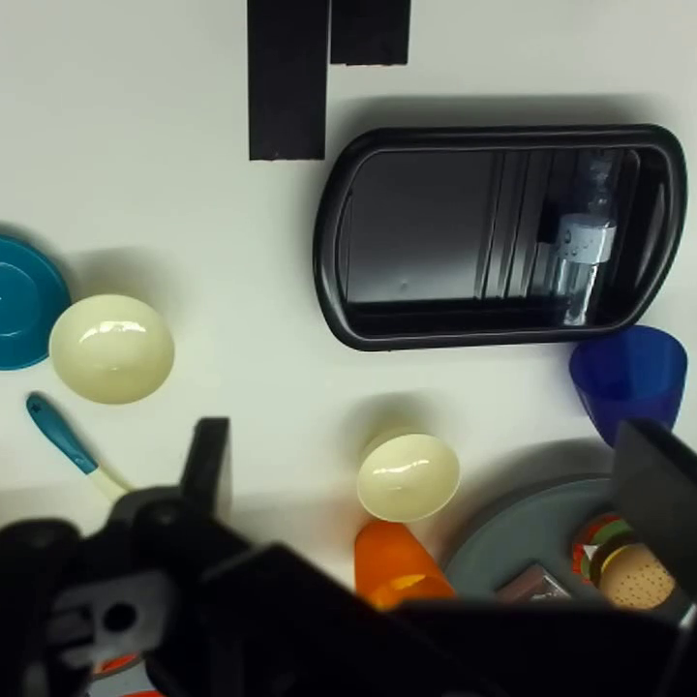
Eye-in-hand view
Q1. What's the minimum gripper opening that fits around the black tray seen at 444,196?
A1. 0.151 m

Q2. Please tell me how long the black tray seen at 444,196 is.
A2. 0.256 m

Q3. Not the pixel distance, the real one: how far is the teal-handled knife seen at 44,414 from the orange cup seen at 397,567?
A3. 0.294 m

